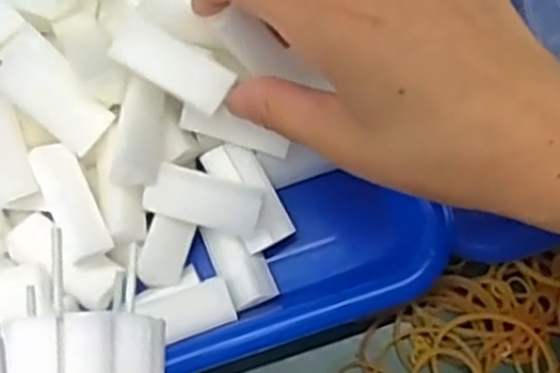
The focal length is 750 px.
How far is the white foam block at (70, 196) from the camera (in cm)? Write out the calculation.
Opposite edges: (48, 144), (92, 258)
Real size ≈ 4.6 cm
Size in pixels = √((92 − 48)² + (258 − 144)²) = 122 px
Depth = focal length × real size / size in pixels = 750 × 4.6 / 122 = 28.3 cm
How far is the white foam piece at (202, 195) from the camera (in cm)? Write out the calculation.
Opposite edges: (145, 188), (258, 219)
Real size ≈ 4.7 cm
Size in pixels = √((258 − 145)² + (219 − 188)²) = 117 px
Depth = focal length × real size / size in pixels = 750 × 4.7 / 117 = 30.1 cm
